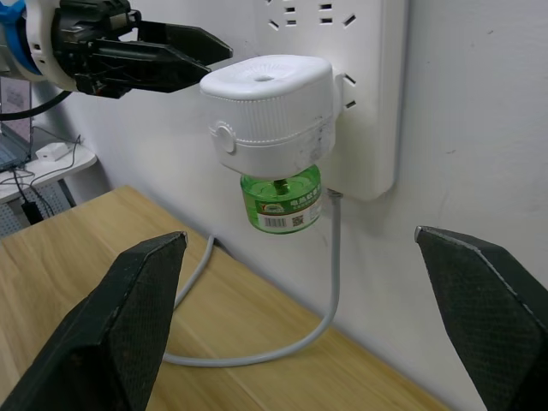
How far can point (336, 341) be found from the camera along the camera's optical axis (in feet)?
1.073

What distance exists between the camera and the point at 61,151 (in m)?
0.866

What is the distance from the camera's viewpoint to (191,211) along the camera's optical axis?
0.490 metres

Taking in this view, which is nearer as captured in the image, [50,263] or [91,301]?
[91,301]

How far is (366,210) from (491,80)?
0.355 feet

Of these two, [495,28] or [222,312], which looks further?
[222,312]

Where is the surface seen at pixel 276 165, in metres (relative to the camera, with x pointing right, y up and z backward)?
(0.003, 0.019, -0.148)

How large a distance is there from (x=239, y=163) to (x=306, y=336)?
0.729 ft

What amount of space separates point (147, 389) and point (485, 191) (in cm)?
17.5

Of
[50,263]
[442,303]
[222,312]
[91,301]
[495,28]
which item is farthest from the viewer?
[50,263]

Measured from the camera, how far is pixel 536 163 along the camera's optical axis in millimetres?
149

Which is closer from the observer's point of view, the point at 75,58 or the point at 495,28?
the point at 495,28

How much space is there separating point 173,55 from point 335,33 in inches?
3.83

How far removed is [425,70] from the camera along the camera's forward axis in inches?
6.54

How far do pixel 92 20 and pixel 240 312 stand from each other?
294 millimetres

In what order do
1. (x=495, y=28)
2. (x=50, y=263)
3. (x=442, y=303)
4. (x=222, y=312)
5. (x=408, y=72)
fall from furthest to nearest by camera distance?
(x=50, y=263), (x=222, y=312), (x=408, y=72), (x=495, y=28), (x=442, y=303)

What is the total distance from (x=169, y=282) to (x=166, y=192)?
47.4 cm

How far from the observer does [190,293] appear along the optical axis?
1.302ft

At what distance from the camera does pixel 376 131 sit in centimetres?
17.4

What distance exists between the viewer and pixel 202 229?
48.9 cm

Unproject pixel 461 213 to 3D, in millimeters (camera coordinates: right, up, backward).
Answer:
(107, -3, -185)

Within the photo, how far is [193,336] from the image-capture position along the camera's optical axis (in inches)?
13.69

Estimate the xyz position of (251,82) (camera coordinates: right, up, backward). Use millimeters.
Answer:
(-8, 53, -140)
